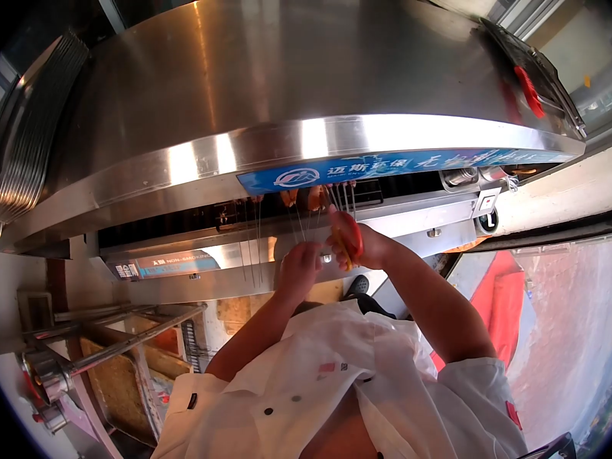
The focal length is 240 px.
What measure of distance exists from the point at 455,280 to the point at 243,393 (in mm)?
1893

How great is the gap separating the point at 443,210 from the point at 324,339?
551 mm

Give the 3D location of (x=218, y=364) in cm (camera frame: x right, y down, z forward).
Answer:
(-17.1, 26.2, 37.7)

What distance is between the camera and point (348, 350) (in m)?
0.338

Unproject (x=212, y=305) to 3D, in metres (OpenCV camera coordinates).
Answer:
(-0.654, 0.532, 1.481)

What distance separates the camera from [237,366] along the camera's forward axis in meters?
0.371

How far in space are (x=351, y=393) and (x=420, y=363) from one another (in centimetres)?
20.5

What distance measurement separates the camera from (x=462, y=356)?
0.282 meters

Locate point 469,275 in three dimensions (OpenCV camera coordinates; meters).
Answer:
(1.414, 0.423, 1.655)

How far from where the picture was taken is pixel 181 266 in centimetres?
59.5

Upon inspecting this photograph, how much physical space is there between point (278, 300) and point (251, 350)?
11.4 cm

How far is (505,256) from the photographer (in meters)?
1.729

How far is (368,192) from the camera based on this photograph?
600mm

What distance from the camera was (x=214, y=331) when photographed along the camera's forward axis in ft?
4.897

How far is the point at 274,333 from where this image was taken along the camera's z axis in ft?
1.362

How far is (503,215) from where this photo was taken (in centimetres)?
104.9

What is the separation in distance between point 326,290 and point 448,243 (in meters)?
0.840
